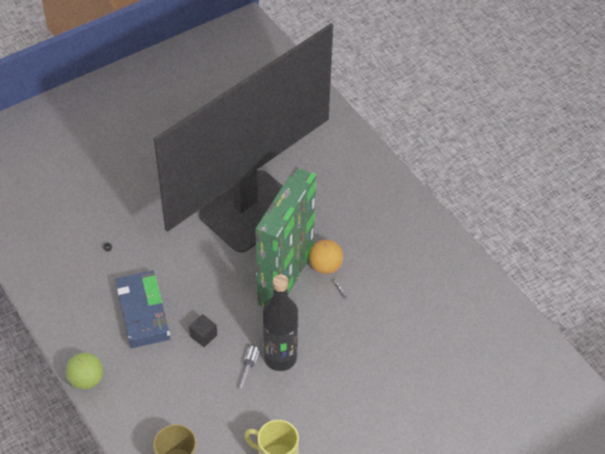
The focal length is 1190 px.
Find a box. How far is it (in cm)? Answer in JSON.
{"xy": [142, 309], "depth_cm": 272.7}
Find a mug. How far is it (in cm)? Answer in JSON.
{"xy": [275, 438], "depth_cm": 253.6}
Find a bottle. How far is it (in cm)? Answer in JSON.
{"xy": [280, 327], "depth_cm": 253.1}
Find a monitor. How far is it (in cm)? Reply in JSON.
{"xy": [243, 143], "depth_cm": 272.0}
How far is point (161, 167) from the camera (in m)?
2.545
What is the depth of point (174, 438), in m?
2.523
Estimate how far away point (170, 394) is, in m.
2.635
